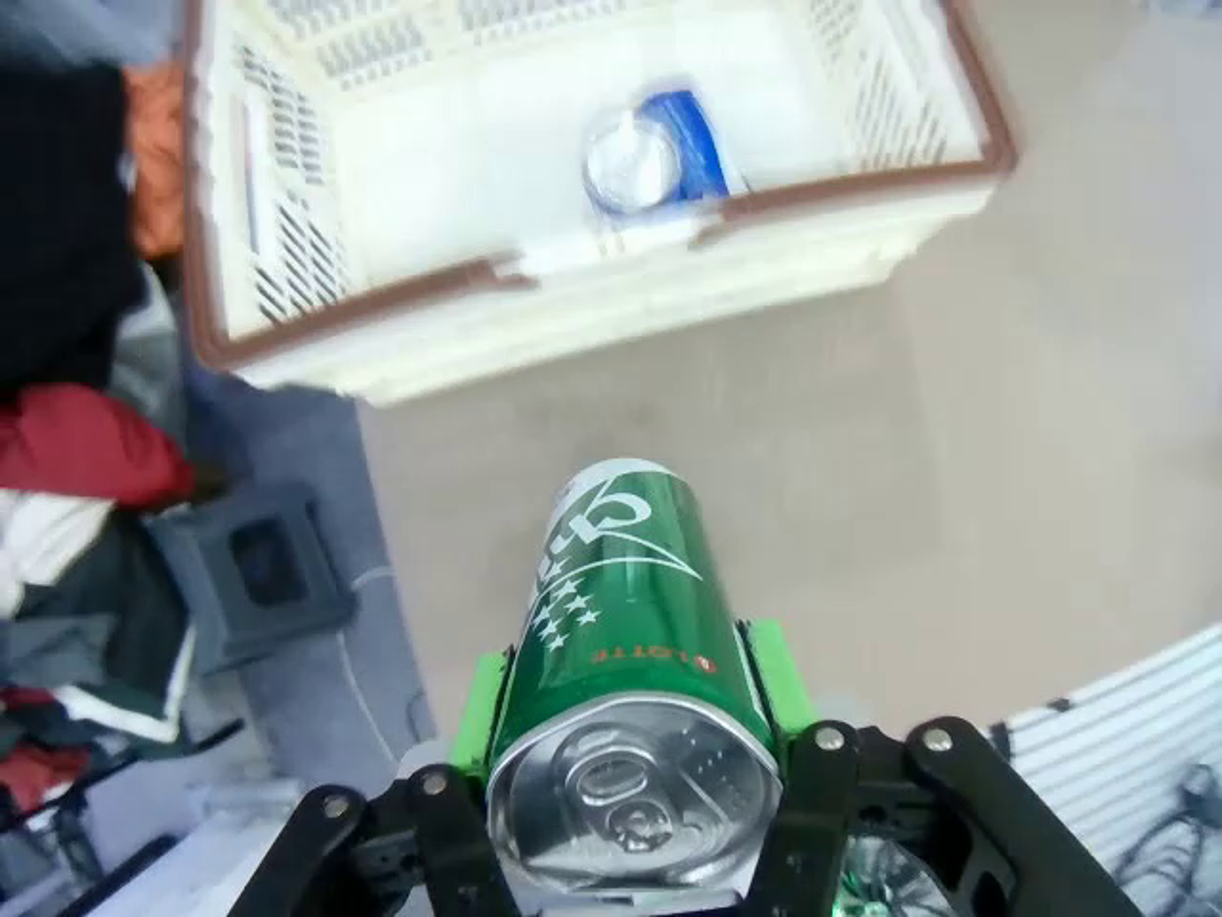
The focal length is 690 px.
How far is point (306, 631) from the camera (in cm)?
128.5
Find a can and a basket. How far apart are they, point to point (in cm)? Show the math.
Can: at (634, 778), depth ≈ 10.9 cm
Basket: at (401, 239), depth ≈ 47.4 cm
Difference across the image ≈ 27.2 cm
Depth difference = 47.4 − 10.9 = 36.5 cm
Distance = √(difference across the image² + depth difference²) = √(27.2² + 36.5²) = 45.5 cm
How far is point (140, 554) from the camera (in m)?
0.979
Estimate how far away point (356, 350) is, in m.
0.316
